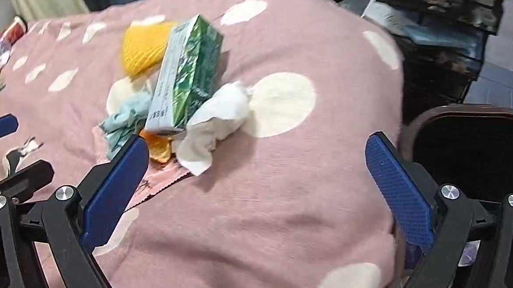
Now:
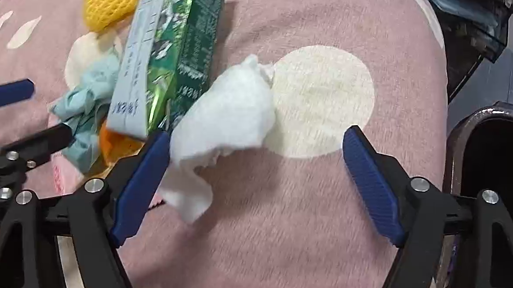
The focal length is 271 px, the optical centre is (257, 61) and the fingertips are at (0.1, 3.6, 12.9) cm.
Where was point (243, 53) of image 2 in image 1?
[233, 81]
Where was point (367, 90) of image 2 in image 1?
[311, 95]
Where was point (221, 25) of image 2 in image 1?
[219, 66]
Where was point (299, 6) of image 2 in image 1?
[269, 50]
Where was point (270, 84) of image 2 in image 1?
[249, 97]
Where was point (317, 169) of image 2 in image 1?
[276, 141]
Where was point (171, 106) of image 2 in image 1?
[188, 110]
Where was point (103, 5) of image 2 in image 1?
[136, 57]
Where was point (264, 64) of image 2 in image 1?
[246, 86]
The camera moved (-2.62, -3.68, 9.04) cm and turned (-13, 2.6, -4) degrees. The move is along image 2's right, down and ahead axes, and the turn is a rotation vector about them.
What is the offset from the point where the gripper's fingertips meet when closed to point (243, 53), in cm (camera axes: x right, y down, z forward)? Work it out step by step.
Same point in image 1: (233, 81)
Lens distortion: small
Corrected for the turn = (233, 81) rotated by (13, -2.6, 4) degrees = (221, 17)
Shift in y = 17 - 53 = -36 px
Pixels from centre = 17 - 61 = -44 px
Depth = (focal length × move down - pixels from centre × move ahead) / shift = (271 × (-3.68) - (-44) × 9.04) / (-36) = (-997.28 - (-397.76)) / (-36) = -599.52 / (-36) = 16.7 cm
Right of the camera = (x - centre x) × depth / focal length = (243 - 257) × 16.7 / 271 = -0.9 cm
Down from the camera = (y - centre y) × depth / focal length = (53 - 61) × 16.7 / 271 = -0.5 cm
Offset = (right, down, depth) - fingertips = (-0.9, -0.5, 16.7) - (0.1, 3.6, 12.9) = (-1.0, -4.1, 3.8) cm
If I closed now, would that point be between the fingertips? no
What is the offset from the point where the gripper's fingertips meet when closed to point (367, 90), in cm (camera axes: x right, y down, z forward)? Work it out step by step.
Same point in image 1: (311, 95)
Lens distortion: too large to triangulate
Depth ≈ 14.3 cm
Right of the camera ≈ 6.2 cm
Down from the camera ≈ 1.6 cm
Offset = (right, down, depth) - fingertips = (6.2, 1.6, 14.3) - (0.1, 3.6, 12.9) = (6.1, -2.0, 1.4) cm
If I closed now, would that point be between the fingertips? no
